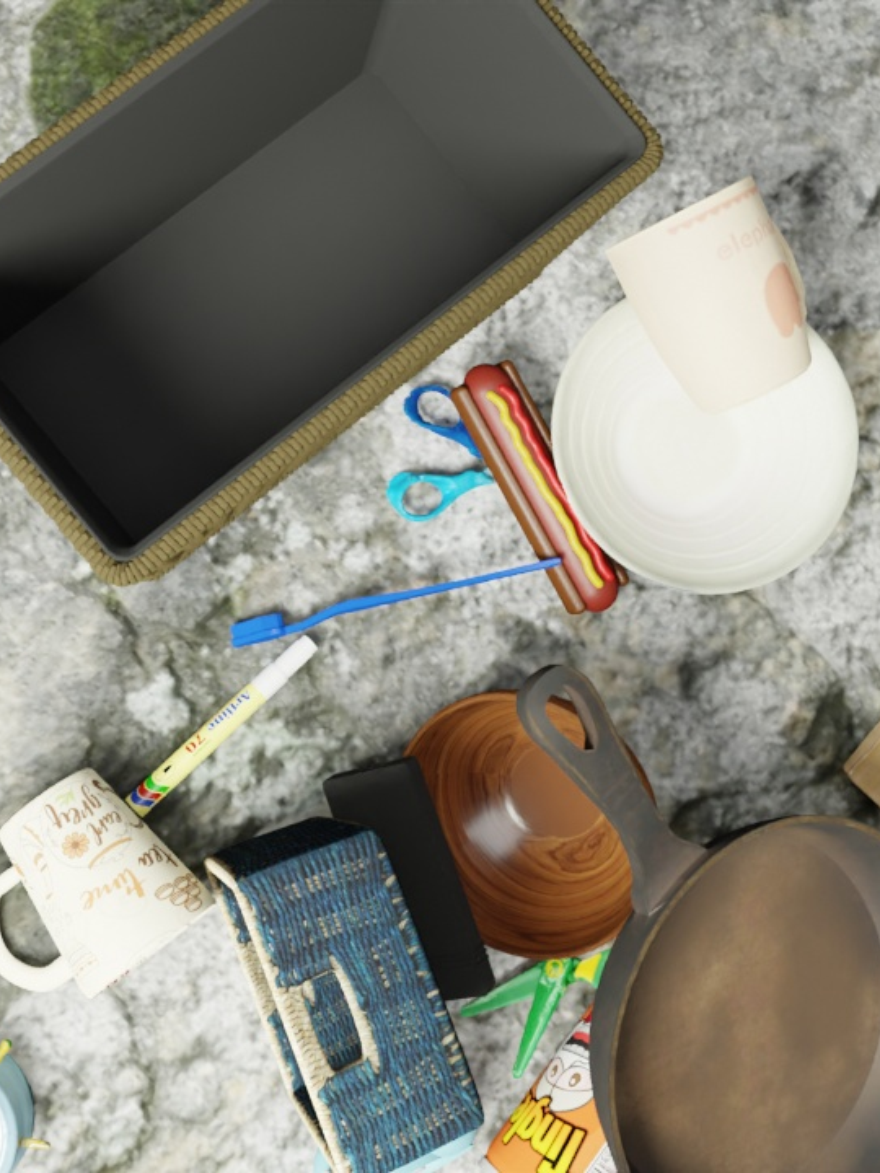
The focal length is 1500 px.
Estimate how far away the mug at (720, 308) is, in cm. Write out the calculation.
Edge pixels: (679, 211), (770, 392)
True size: about 10.8 cm
Size in the image = sqrt((770 - 679)^2 + (392 - 211)^2) = 203 px
Depth = focal length * true size / size in the image = 1500 * 10.8 / 203 = 79.8 cm
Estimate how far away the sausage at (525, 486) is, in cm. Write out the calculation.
Edge pixels: (475, 367), (602, 612)
True size: about 15.4 cm
Size in the image = sqrt((602 - 475)^2 + (612 - 367)^2) = 276 px
Depth = focal length * true size / size in the image = 1500 * 15.4 / 276 = 83.7 cm
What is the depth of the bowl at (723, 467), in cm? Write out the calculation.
Edge pixels: (550, 446), (858, 446)
True size: about 17.5 cm
Size in the image = 858 - 550 = 308 px
Depth = focal length * true size / size in the image = 1500 * 17.5 / 308 = 85.2 cm
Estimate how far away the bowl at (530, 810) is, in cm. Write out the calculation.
Edge pixels: (470, 695), (578, 955)
True size: about 15.2 cm
Size in the image = sqrt((578 - 470)^2 + (955 - 695)^2) = 282 px
Depth = focal length * true size / size in the image = 1500 * 15.2 / 282 = 80.9 cm
